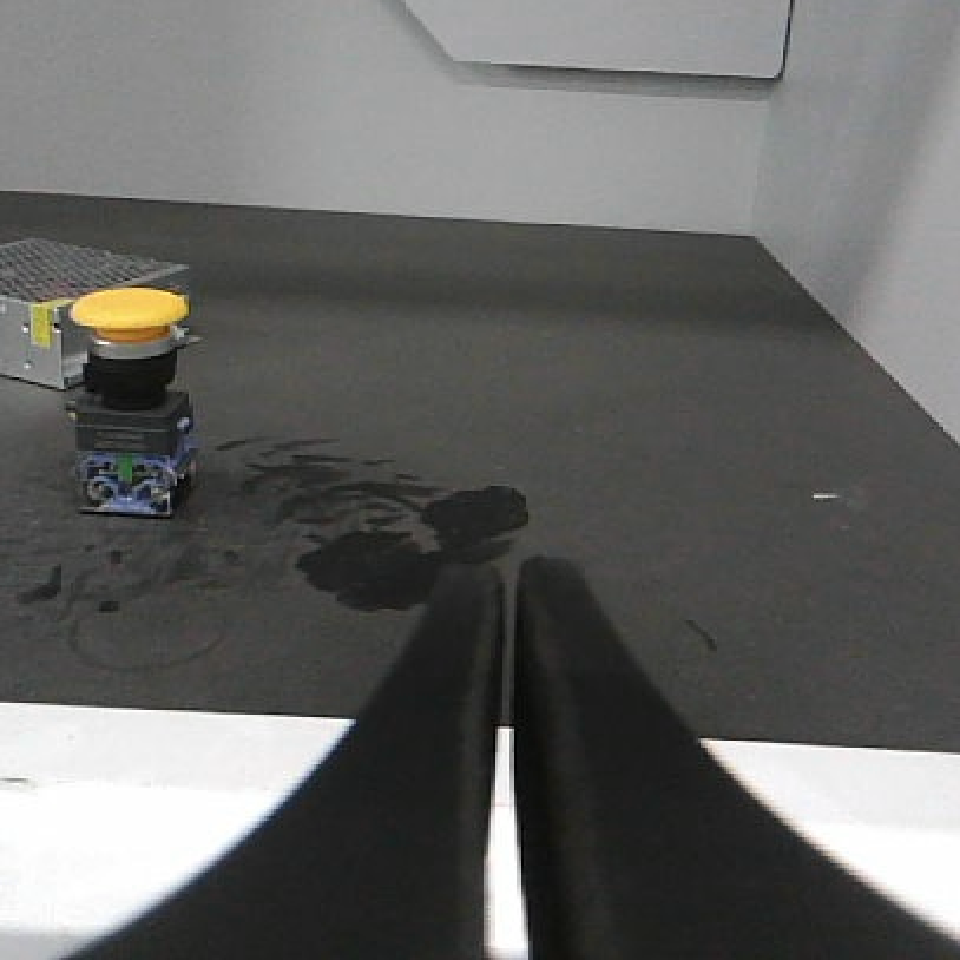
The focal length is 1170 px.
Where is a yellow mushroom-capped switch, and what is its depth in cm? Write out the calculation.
Pixel: (119, 312)
Edge pixels: (71, 316), (187, 316)
Size in the image = 187 − 71 = 116 px
True size ≈ 3.8 cm
Depth = focal length × true size ÷ size in the image = 1170 × 3.8 ÷ 116 = 38.3 cm
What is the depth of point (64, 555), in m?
0.388
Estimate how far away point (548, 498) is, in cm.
45.1
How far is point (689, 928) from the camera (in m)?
0.061
